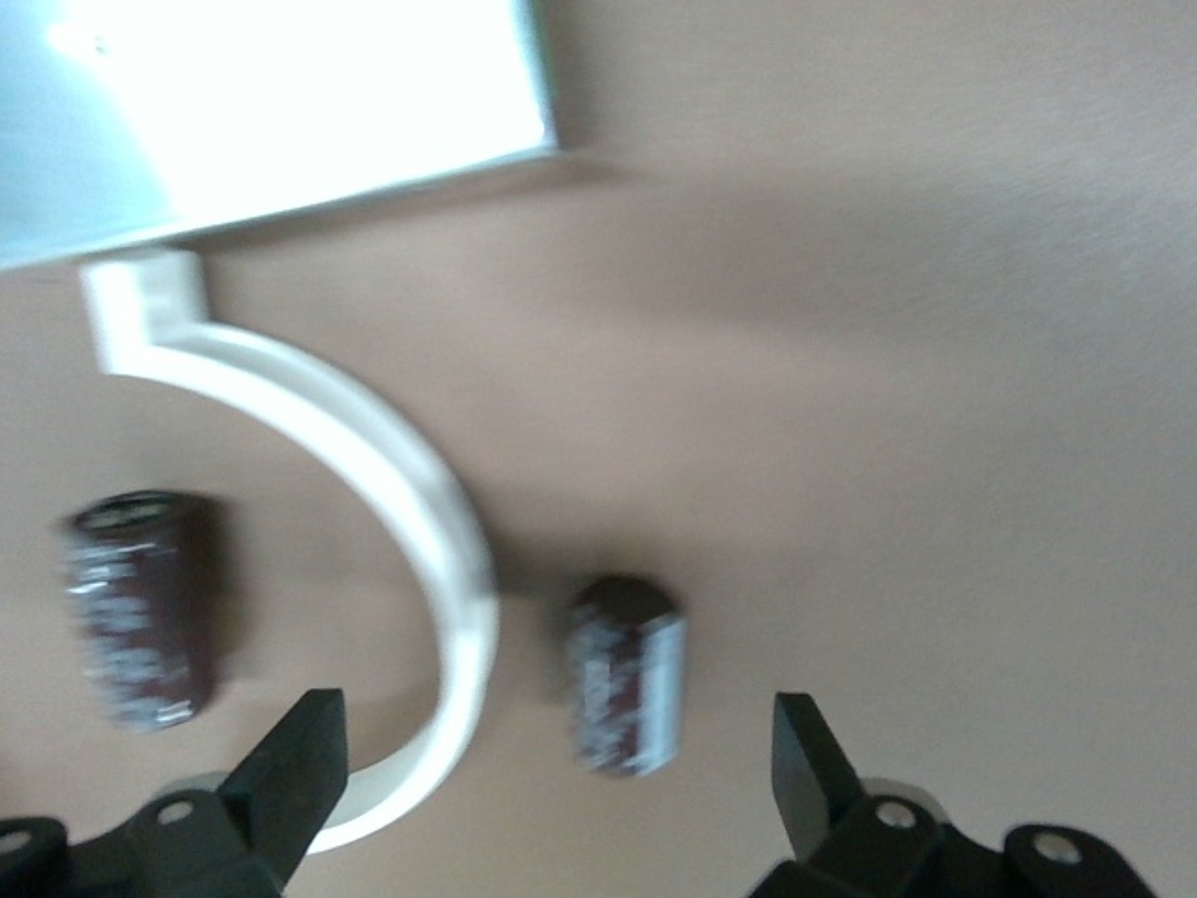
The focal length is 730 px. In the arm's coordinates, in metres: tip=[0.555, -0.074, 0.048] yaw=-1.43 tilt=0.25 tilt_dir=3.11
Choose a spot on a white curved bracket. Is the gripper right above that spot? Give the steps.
White curved bracket: at (156, 335)
Spot straight below the gripper: (569, 655)
Gap right in the picture ≈ -0.095 m
Gap up in the picture ≈ 0.086 m
Picture right, in the arm's axes = (cos(yaw), sin(yaw)) = (cos(-1.43), sin(-1.43)) = (0.140, -0.990)
Picture up, in the arm's axes = (-sin(yaw), cos(yaw)) = (0.990, 0.140)
Move = gap right × picture right + gap up × picture up = -0.095 × (0.140, -0.990) + 0.086 × (0.990, 0.140) = (0.072, 0.106) m
Target = tip + move = (0.555, -0.074) + (0.072, 0.106) = (0.627, 0.032) m
Distance to move = √(0.072² + 0.106²) = 0.128 m
Lined up (within 0.02 m)? 0.128 ≥ 0.02, so no
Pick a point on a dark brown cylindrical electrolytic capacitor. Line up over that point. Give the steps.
Dark brown cylindrical electrolytic capacitor: at (629, 627)
Spot straight below the gripper: (569, 655)
Gap right in the picture ≈ 0.016 m
Gap up in the picture ≈ 0.011 m
Picture right, in the arm's axes = (cos(yaw), sin(yaw)) = (cos(-1.43), sin(-1.43)) = (0.140, -0.990)
Picture up, in the arm's axes = (-sin(yaw), cos(yaw)) = (0.990, 0.140)
Move = gap right × picture right + gap up × picture up = 0.016 × (0.140, -0.990) + 0.011 × (0.990, 0.140) = (0.013, -0.014) m
Target = tip + move = (0.555, -0.074) + (0.013, -0.014) = (0.568, -0.088) m
Distance to move = √(0.013² + (-0.014)²) = 0.019 m
Lined up already (within 0.02 m)? 0.019 < 0.02, so yes
